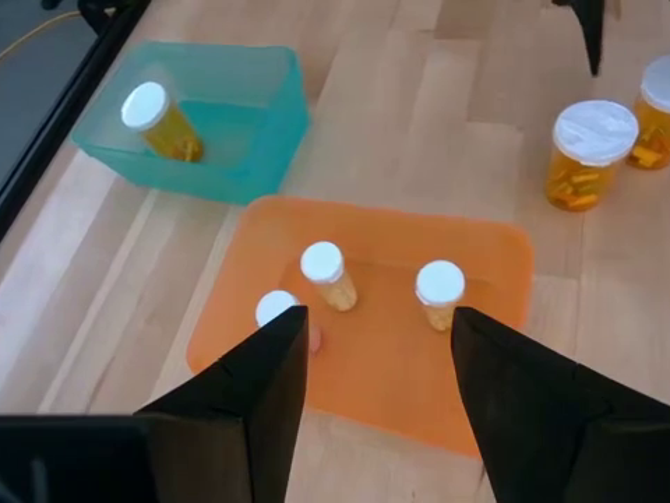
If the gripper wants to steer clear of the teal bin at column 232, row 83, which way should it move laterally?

right

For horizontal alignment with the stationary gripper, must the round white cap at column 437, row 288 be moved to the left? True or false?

true

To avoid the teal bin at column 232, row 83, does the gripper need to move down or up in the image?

down

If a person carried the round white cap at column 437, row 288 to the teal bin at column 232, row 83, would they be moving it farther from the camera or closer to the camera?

farther

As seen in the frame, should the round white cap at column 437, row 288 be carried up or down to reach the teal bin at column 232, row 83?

up

